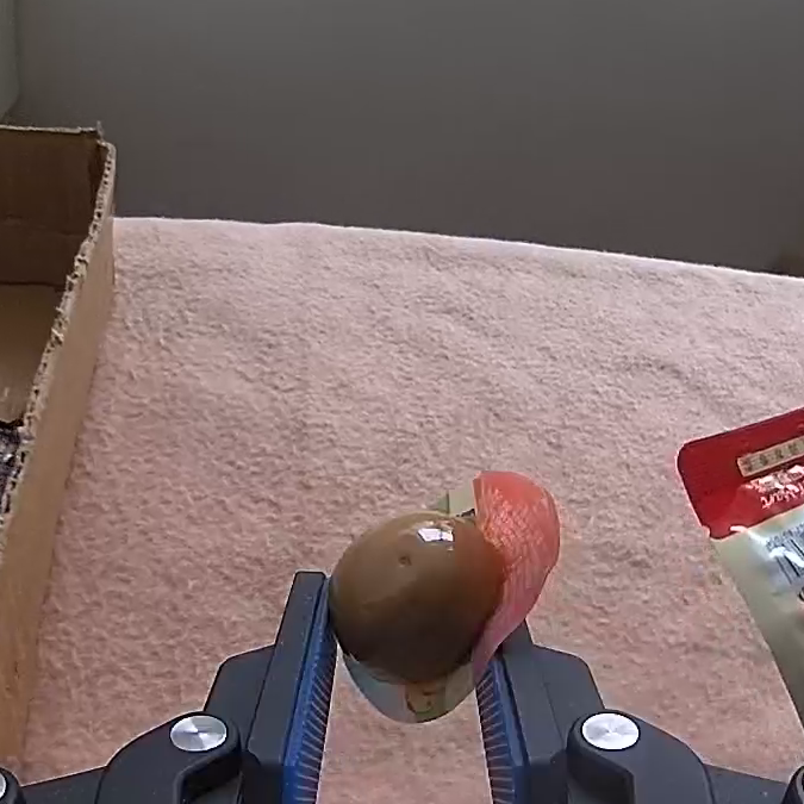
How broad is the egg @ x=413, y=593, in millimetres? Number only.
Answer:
24
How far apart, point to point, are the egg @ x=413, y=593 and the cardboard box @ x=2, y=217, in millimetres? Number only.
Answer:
223
